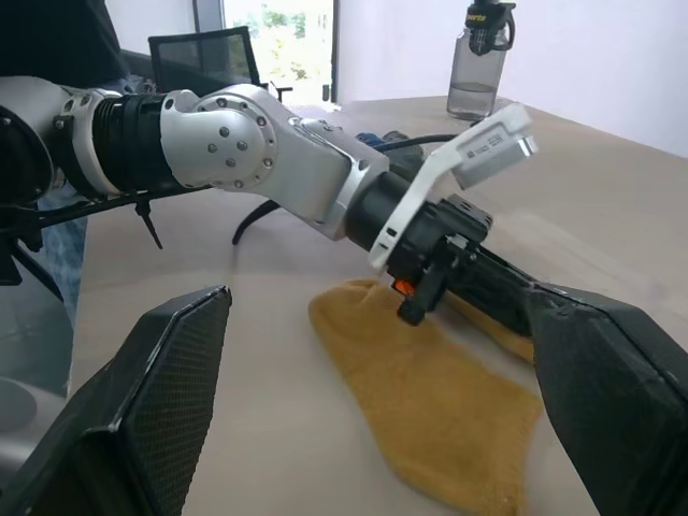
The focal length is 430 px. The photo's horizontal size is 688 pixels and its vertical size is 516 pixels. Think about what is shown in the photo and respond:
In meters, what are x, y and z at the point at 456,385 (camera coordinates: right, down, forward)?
(0.063, 0.067, 0.225)

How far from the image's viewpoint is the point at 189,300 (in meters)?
0.084

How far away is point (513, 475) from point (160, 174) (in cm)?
24.4

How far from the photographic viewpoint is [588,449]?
0.238 ft

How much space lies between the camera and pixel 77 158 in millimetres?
243

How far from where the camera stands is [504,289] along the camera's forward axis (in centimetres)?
24.3

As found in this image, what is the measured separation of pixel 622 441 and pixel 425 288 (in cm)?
17.3

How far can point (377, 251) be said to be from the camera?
24.9cm

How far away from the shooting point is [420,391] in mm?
222

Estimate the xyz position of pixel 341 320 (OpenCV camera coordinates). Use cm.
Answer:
(0.2, 3.8, 26.1)

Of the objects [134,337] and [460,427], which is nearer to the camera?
[134,337]

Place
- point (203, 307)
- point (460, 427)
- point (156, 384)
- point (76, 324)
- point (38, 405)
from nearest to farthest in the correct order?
point (156, 384) < point (203, 307) < point (460, 427) < point (76, 324) < point (38, 405)

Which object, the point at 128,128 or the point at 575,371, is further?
the point at 128,128

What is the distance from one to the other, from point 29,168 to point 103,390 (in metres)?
0.227

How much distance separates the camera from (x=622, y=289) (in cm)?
31.4

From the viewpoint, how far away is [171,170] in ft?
0.823

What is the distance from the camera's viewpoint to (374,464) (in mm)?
192

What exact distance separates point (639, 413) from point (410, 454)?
151 millimetres

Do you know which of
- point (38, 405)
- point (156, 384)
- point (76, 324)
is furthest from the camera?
point (38, 405)

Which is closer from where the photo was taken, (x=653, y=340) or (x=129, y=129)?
(x=653, y=340)

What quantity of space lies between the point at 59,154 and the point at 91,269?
0.097 m

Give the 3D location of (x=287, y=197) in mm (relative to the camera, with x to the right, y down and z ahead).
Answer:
(-31, -37, 261)

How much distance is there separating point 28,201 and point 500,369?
29.0 cm
